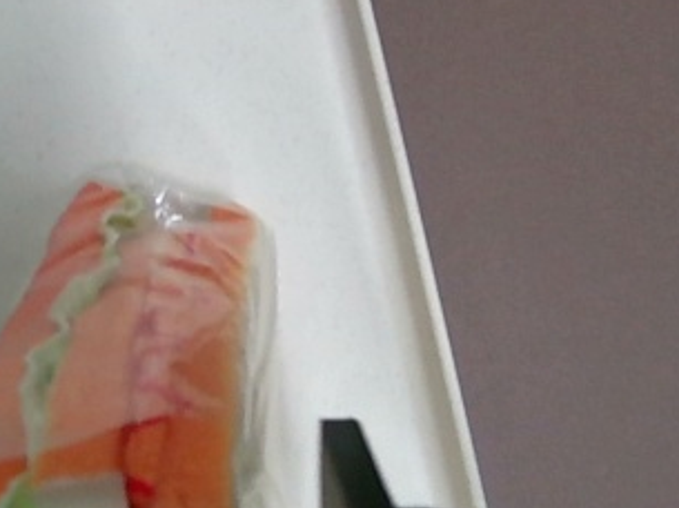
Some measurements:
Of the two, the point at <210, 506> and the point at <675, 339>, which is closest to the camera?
The point at <210, 506>.
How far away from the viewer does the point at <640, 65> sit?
Depth: 256 millimeters.
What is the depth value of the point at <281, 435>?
227 millimeters or so.
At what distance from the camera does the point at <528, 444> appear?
247 millimeters from the camera.
